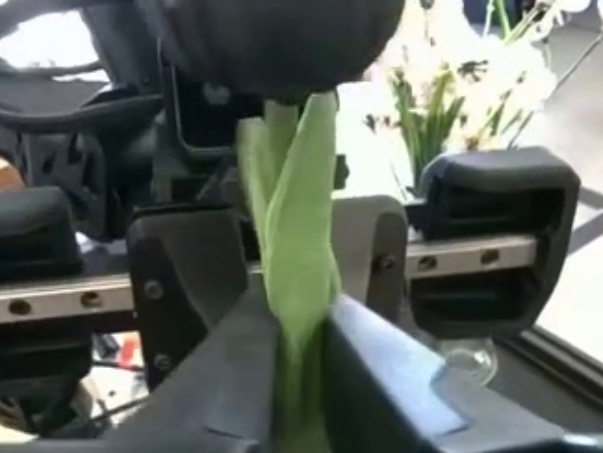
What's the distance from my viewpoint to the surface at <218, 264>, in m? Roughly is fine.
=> 0.15 meters
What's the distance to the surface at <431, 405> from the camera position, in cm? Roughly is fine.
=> 7 centimeters
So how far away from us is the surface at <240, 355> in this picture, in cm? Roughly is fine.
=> 8 centimeters
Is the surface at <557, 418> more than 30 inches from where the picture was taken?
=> no
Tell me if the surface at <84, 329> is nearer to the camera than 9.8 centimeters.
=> no
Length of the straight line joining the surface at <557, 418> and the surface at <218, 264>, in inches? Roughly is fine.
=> 16 inches
